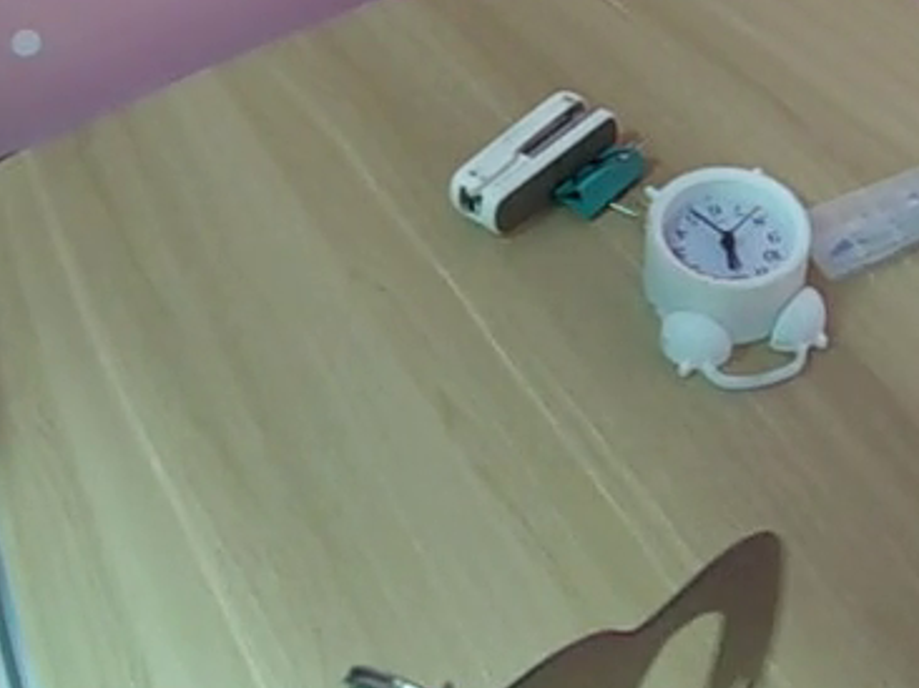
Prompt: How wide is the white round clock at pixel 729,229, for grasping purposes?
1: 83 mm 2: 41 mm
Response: 1

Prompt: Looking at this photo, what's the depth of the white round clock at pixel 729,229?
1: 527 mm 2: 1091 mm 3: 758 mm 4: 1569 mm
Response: 1

